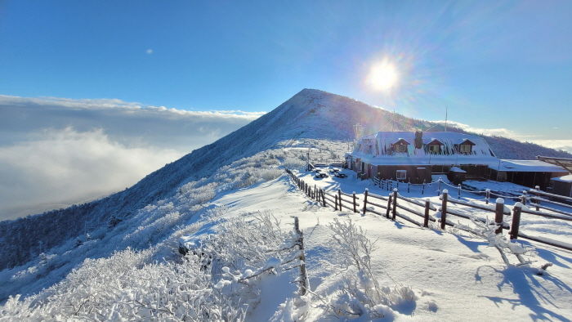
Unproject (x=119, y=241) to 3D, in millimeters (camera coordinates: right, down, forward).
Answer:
(-12882, 6235, 19750)

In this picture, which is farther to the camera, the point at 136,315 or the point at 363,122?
the point at 363,122

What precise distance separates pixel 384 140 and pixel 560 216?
71.7ft

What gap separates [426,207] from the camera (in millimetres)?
7824

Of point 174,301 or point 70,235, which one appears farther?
point 70,235

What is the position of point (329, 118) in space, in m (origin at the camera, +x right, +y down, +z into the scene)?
(12.73, -12.49, 74.25)

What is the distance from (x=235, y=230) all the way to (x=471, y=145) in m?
30.8

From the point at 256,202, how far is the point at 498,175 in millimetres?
26392

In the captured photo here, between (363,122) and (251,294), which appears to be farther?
(363,122)

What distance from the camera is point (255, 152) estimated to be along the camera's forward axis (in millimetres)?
51375

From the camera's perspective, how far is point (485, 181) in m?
26.2

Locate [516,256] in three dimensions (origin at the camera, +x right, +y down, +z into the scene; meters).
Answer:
(4.61, 1.91, 5.11)

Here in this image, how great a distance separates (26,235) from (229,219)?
5592 centimetres

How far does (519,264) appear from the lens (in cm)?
458

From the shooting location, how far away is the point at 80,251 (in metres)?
23.1

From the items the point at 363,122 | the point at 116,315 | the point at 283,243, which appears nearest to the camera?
the point at 116,315

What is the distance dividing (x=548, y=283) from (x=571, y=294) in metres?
0.28

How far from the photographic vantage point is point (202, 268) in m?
6.13

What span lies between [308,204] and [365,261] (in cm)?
954

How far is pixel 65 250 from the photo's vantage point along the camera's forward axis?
3016cm

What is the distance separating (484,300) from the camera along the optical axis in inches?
146

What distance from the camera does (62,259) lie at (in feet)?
75.7

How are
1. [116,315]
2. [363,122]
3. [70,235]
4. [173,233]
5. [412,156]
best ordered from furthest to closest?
[363,122], [70,235], [412,156], [173,233], [116,315]
